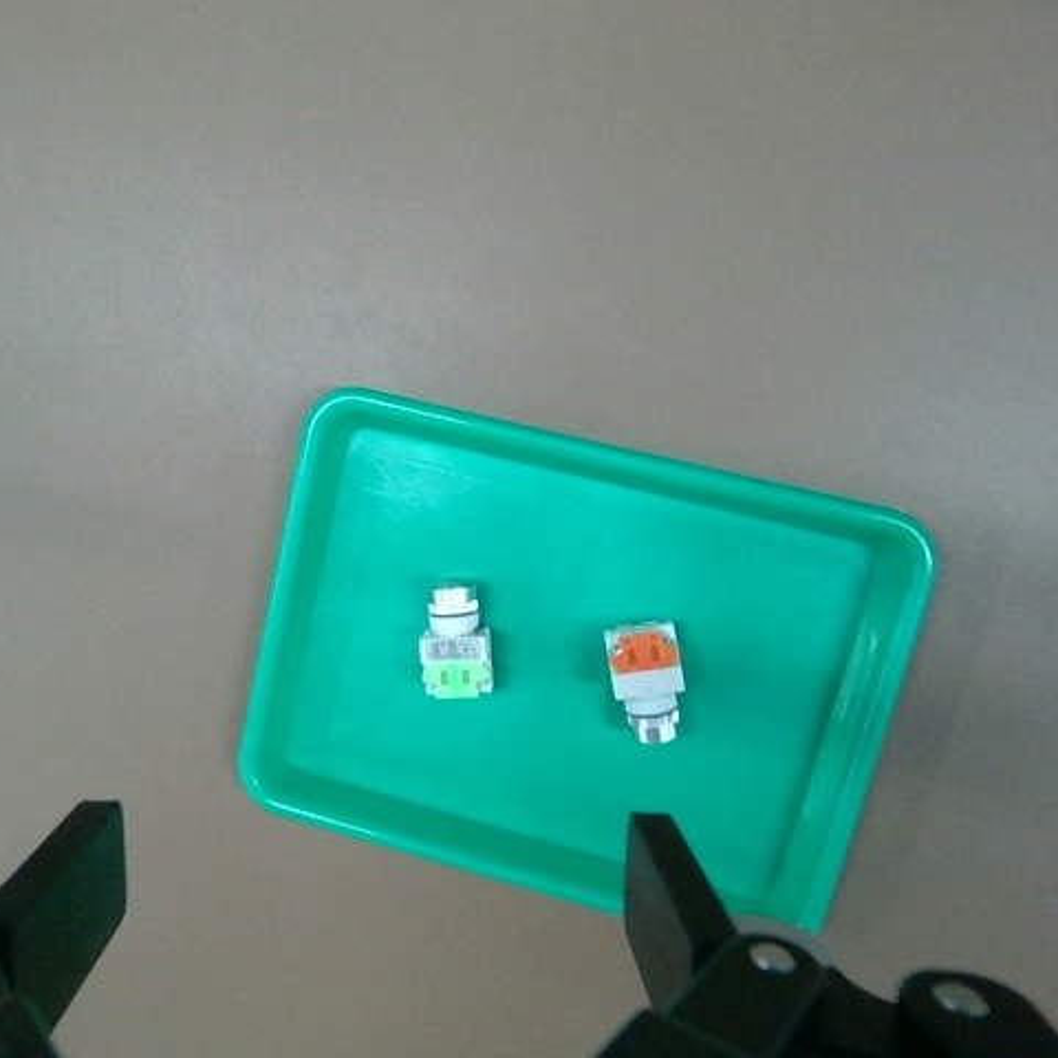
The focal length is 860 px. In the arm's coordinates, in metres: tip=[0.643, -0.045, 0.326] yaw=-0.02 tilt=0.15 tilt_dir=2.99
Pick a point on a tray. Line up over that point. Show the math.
Tray: pixel (792, 589)
Going straight down, the gripper lands at: (500, 606)
Error right in the image ≈ 0.159 m
Error up in the image ≈ 0.009 m
Image right, in the arm's axes = (cos(yaw), sin(yaw)) = (cos(-0.02), sin(-0.02)) = (1.000, -0.020)
Image up, in the arm's axes = (-sin(yaw), cos(yaw)) = (0.020, 1.000)
Move = error right · image right + error up · image up = 0.159 · (1.000, -0.020) + 0.009 · (0.020, 1.000) = (0.159, 0.006) m
Goal = tip + move = (0.643, -0.045) + (0.159, 0.006) = (0.802, -0.039) m
Distance to move = √(0.159² + 0.006²) = 0.159 m
Lined up already (within 0.02 m)? 0.159 ≥ 0.02, so no
